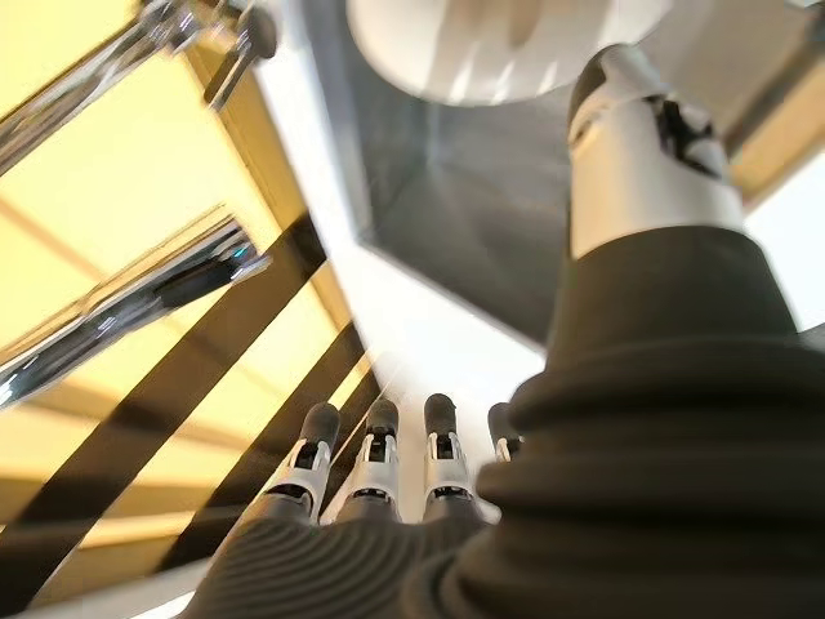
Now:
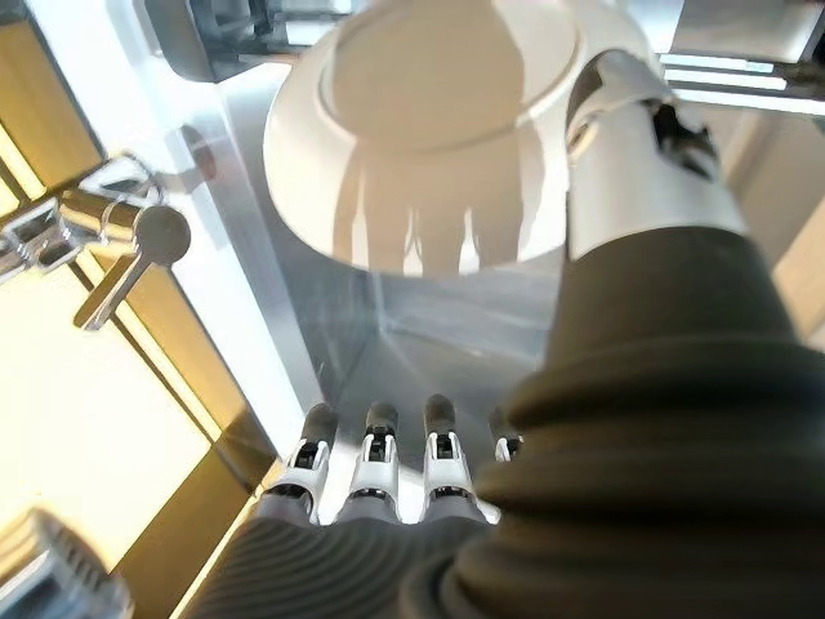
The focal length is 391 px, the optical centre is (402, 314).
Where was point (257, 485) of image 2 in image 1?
[309, 277]
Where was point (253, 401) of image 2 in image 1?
[309, 209]
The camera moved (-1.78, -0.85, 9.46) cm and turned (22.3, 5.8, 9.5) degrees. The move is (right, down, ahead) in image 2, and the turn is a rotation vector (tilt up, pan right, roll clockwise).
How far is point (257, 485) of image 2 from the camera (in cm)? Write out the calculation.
Same point in image 1: (309, 277)
Lens distortion: small
Corrected for the turn = (309, 277) rotated by (-22.3, -5.8, -9.5) degrees = (268, 455)
Disparity in y = 455 − 485 = -30 px
Pixels from centre = 455 − 314 = 141 px
Depth = (focal length × move down − pixels from centre × move ahead) ÷ disparity = (391 × (-0.85) − 141 × 9.46) ÷ (-30) = (-332.35 − 1333.86) ÷ (-30) = -1666.21 ÷ (-30) = 55.5 cm
